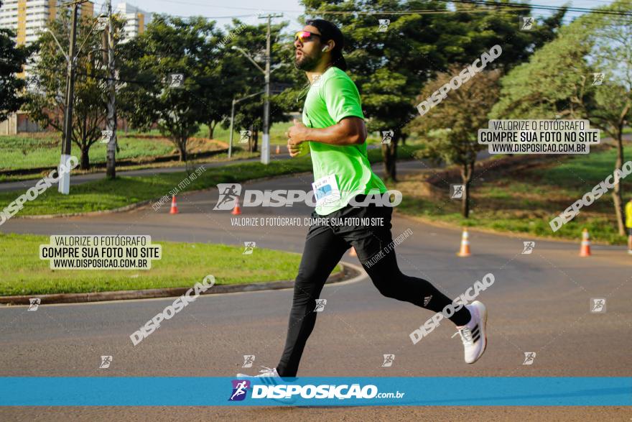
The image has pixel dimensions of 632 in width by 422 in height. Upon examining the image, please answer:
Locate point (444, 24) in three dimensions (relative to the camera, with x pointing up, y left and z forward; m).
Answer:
(8.59, -5.90, 33.53)

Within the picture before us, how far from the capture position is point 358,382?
4734 mm

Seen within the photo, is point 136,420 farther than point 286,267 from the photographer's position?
No

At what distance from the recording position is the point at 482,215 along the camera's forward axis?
29297mm

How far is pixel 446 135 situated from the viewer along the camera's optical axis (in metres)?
26.5

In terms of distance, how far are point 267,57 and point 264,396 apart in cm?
3173

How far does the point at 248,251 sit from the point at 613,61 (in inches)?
594

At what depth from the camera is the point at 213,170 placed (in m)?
37.1

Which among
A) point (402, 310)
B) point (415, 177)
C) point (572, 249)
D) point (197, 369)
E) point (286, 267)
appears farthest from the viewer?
point (415, 177)

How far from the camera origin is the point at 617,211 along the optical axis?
2722 cm

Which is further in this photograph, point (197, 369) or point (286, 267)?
point (286, 267)

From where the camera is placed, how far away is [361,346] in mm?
6098

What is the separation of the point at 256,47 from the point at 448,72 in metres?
18.8

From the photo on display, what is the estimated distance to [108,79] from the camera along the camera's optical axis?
87.0ft

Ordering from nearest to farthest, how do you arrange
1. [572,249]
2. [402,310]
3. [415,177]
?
1. [402,310]
2. [572,249]
3. [415,177]

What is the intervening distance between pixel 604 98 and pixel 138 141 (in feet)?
75.9

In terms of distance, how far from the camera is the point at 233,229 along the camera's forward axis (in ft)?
71.5

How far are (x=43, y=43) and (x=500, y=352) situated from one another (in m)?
27.6

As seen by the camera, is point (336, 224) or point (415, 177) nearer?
point (336, 224)

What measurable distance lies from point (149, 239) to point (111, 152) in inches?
496

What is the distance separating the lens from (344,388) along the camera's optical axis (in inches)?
178

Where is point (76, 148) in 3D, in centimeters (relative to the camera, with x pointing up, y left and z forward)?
(255, 976, 2972)

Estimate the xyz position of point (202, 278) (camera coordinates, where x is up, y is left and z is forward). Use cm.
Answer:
(-102, 172, 1105)
